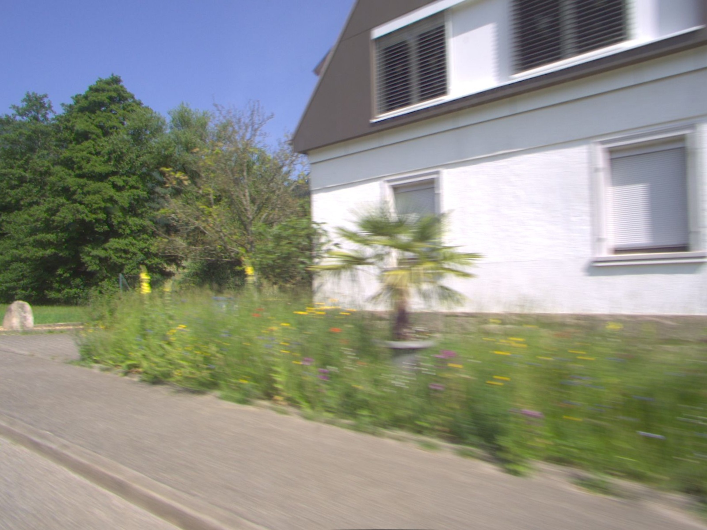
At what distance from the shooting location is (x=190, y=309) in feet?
20.9

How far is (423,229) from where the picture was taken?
16.8 ft

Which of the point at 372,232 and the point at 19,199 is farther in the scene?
the point at 19,199

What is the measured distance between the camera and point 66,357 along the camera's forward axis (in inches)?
304

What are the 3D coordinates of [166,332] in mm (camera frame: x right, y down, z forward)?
(-2585, 902, 6205)

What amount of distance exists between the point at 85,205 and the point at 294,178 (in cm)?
2809

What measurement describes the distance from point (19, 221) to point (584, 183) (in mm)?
52621

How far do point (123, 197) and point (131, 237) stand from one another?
141 inches

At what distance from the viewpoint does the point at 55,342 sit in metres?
9.55

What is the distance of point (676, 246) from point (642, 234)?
0.45 m

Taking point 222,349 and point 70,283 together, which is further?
point 70,283

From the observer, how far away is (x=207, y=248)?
61.3 feet

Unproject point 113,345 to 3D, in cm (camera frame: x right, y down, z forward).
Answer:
(-376, 121, 707)

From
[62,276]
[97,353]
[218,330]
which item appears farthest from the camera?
[62,276]

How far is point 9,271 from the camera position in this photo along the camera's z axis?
4337 cm

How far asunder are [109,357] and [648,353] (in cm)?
731

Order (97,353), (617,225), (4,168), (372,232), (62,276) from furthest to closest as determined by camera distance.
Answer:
(4,168) > (62,276) > (97,353) > (617,225) > (372,232)

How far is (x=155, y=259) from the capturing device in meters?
42.8

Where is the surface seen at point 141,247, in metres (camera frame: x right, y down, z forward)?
(-22.54, -1.70, 48.05)

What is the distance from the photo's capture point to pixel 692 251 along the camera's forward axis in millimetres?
5540

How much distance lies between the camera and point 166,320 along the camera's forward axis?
6.13 m

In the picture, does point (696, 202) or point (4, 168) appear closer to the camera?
point (696, 202)

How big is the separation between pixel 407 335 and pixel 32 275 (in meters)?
49.0
